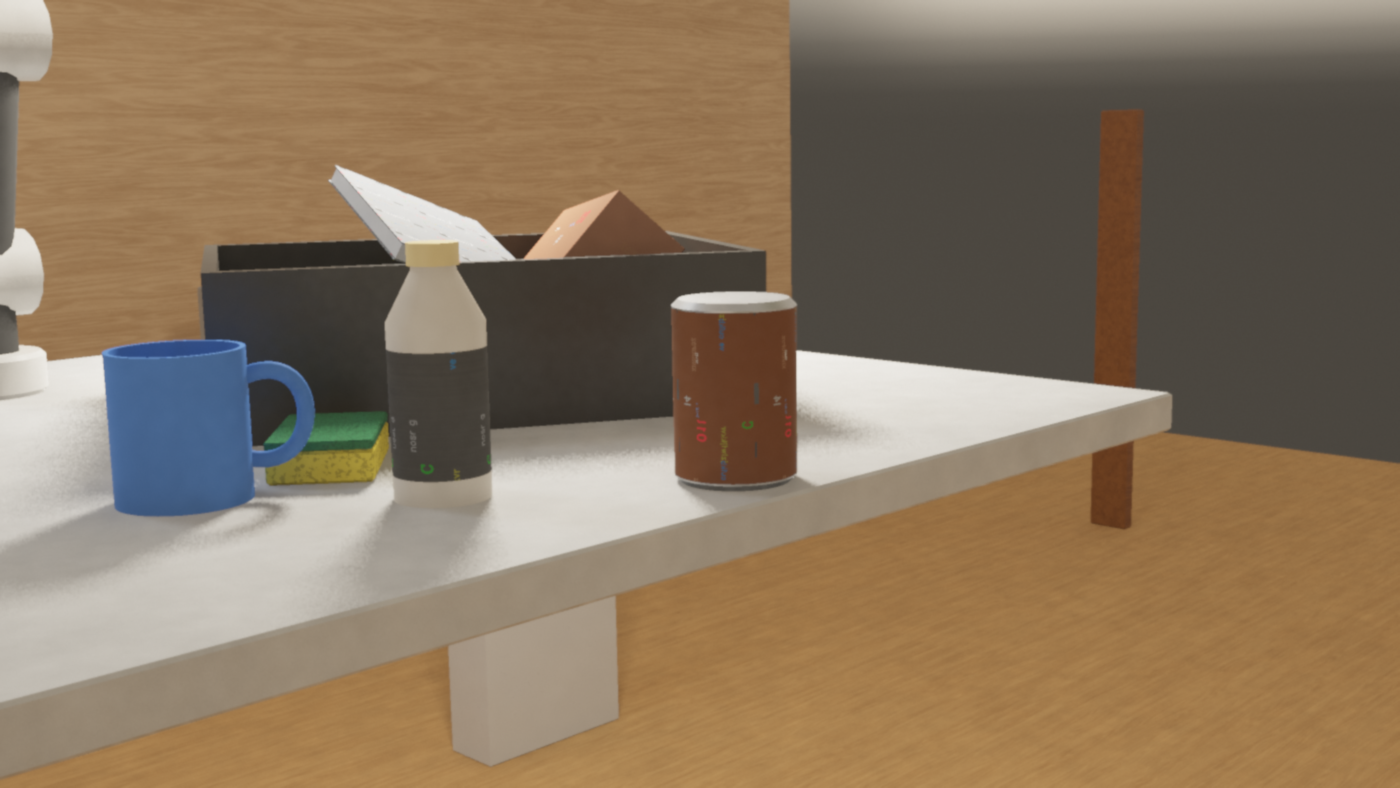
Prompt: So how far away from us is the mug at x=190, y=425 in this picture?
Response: ~85.9 centimeters

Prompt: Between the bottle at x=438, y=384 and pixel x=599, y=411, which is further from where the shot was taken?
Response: Pixel x=599, y=411

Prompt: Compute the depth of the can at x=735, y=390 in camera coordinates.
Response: ~88.7 centimeters

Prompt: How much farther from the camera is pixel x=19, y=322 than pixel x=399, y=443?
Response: ~297.7 centimeters

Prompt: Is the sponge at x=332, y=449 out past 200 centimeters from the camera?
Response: No

